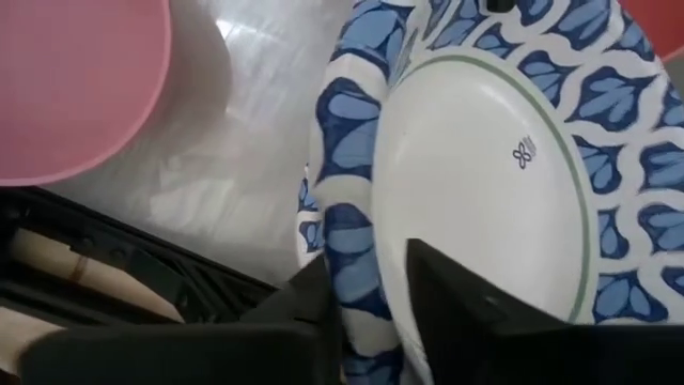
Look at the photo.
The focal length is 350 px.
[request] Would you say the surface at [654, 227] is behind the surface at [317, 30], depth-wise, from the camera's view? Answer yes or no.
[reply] no
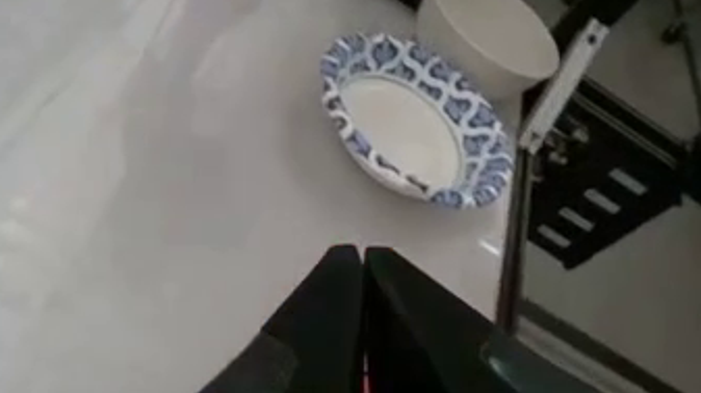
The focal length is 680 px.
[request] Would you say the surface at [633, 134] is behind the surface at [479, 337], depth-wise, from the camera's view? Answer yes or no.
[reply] yes
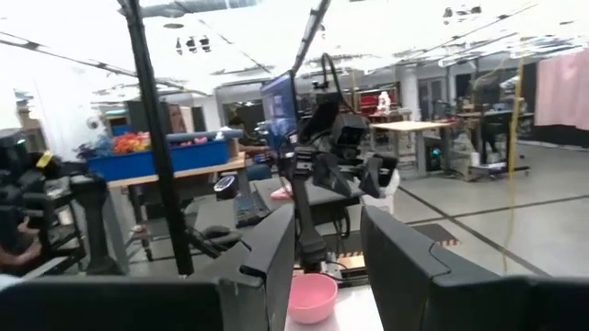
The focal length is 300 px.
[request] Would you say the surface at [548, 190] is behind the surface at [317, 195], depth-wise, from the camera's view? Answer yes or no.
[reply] yes
